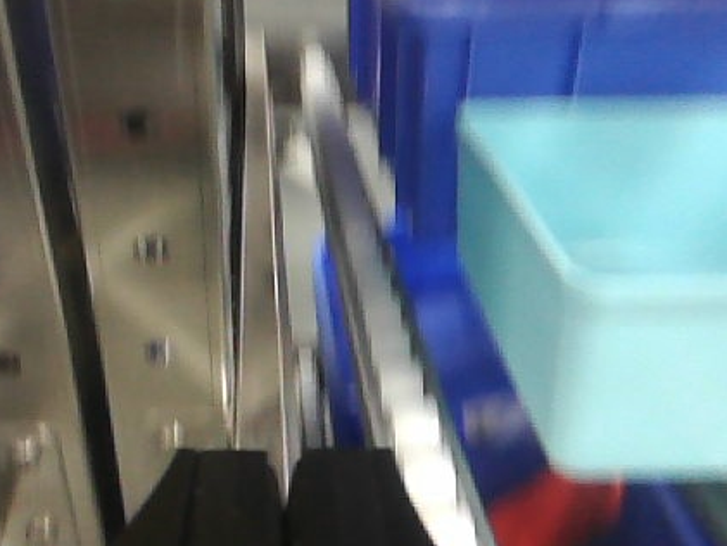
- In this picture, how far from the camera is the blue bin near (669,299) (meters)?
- 0.328 metres
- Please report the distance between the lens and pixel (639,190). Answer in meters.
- 0.545 metres
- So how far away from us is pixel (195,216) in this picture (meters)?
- 0.290 metres
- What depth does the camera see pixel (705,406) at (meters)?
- 0.359 metres
